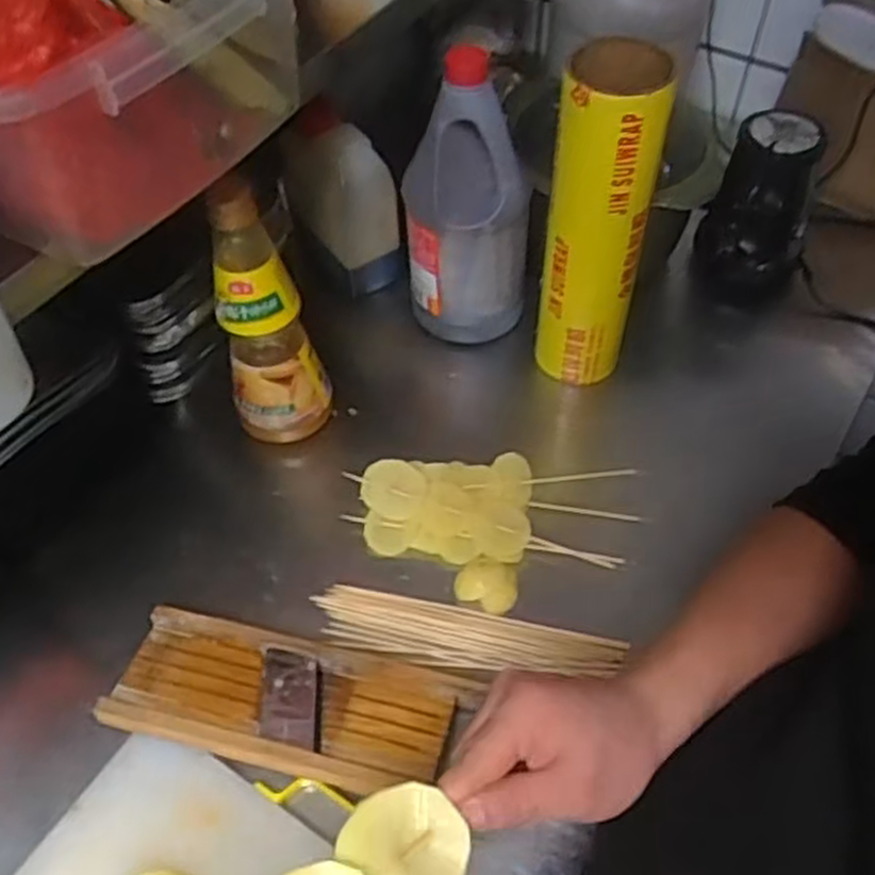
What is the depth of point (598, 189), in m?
0.718
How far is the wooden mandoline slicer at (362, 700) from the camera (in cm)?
65.0
